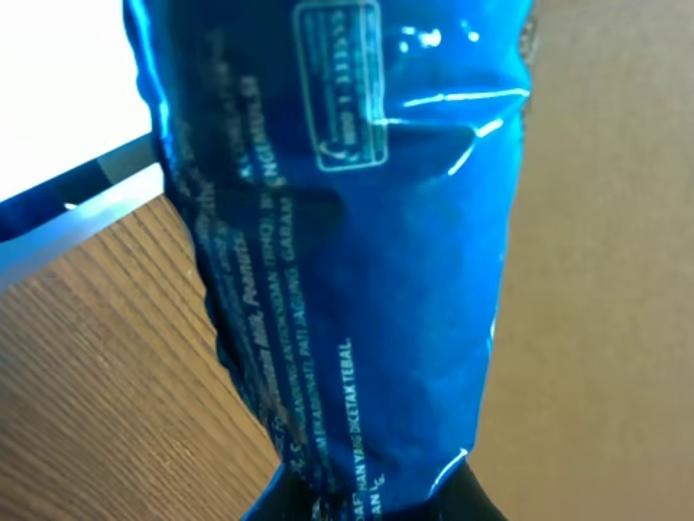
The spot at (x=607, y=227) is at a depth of 22 cm.
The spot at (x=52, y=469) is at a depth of 15 cm.
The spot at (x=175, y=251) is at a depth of 23 cm.
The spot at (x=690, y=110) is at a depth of 18 cm.
